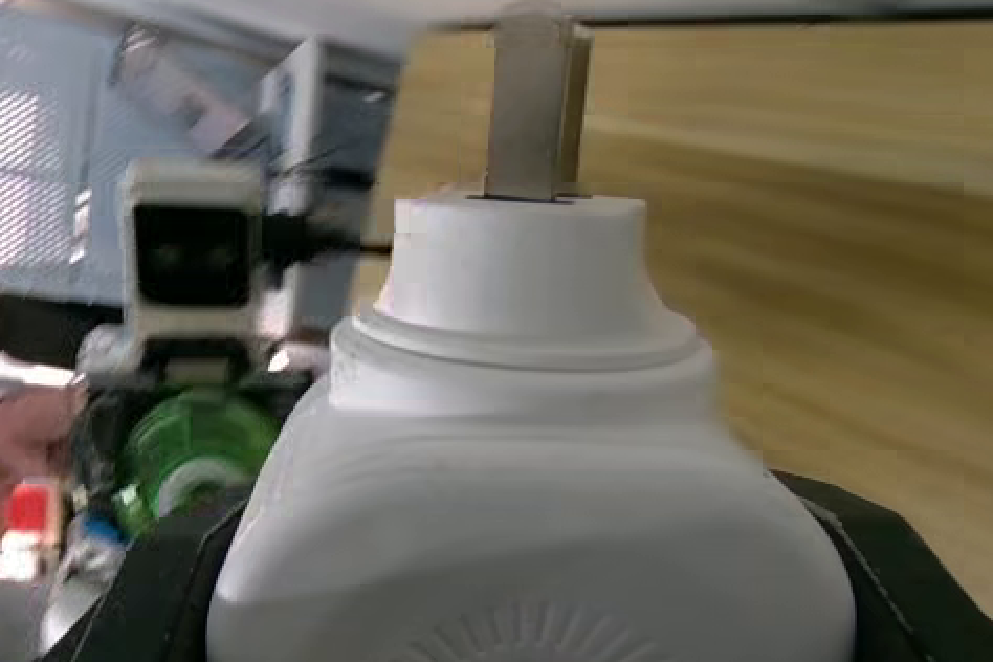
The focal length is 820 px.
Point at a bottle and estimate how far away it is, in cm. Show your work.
Position in the image: (533, 631)
Endpoints: (229, 556), (836, 556)
Size in the image = 836 - 229 = 607 px
Actual size ≈ 5.1 cm
Distance from the camera = focal length * actual size / size in the image = 820 * 5.1 / 607 = 6.9 cm
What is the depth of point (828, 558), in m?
0.069
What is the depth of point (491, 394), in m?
0.069
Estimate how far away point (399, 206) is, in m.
0.076
